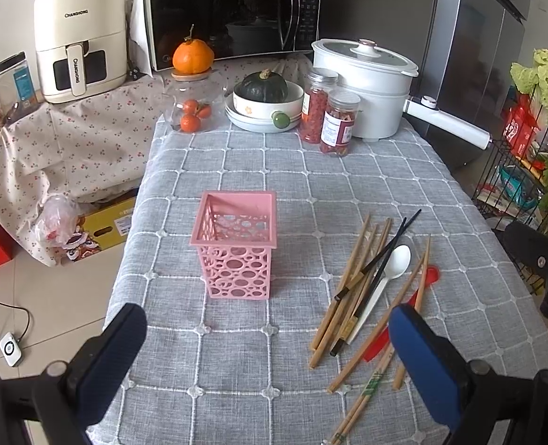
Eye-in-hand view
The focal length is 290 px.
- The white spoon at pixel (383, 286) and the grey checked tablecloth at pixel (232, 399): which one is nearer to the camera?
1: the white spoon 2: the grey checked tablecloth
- 2
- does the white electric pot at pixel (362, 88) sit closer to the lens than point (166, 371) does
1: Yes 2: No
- 2
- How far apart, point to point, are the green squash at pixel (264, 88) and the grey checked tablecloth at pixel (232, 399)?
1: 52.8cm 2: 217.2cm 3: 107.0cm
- 1
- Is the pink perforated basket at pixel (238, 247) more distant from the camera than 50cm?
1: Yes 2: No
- 2
